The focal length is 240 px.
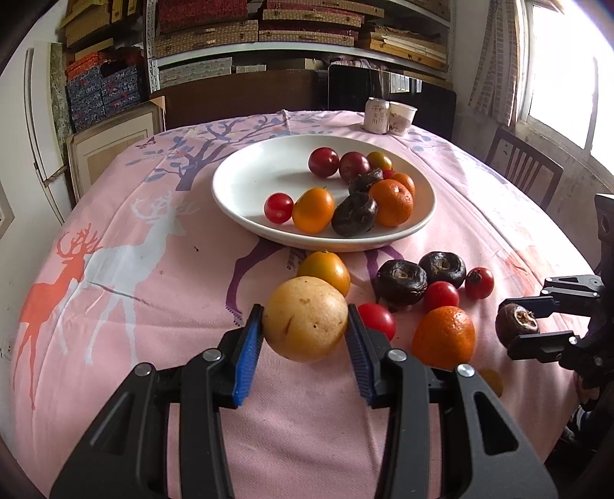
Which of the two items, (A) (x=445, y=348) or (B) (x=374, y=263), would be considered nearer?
(A) (x=445, y=348)

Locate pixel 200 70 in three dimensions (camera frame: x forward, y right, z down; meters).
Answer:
(0.863, -0.536, -0.944)

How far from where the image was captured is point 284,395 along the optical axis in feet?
0.394

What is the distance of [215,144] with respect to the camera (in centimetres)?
41.4

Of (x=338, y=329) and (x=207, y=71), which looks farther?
(x=207, y=71)

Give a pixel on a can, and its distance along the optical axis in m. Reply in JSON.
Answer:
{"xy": [375, 114], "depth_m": 0.489}

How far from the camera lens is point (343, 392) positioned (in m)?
0.122

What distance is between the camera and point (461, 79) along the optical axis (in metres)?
1.039

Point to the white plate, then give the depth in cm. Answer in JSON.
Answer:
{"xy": [245, 180], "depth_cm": 27.8}

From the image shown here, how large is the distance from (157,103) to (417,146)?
116.0 cm

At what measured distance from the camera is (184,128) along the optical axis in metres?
0.528

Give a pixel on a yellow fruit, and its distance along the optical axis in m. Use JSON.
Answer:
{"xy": [304, 320], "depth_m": 0.098}

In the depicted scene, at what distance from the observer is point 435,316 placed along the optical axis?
126mm

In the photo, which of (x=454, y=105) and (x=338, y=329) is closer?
(x=338, y=329)

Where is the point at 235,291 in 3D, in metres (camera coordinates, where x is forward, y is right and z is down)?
(0.175, -0.053, 0.029)

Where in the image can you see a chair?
(526, 169)

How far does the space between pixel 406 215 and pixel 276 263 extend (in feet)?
0.425

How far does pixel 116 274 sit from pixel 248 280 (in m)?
0.136

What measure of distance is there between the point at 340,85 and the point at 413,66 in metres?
0.614

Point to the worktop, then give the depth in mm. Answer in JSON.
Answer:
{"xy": [161, 307], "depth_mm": 157}

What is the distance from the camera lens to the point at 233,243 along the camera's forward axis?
21.3cm

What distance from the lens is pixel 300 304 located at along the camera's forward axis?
0.333 ft

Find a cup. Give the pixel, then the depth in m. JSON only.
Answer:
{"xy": [401, 118], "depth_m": 0.489}
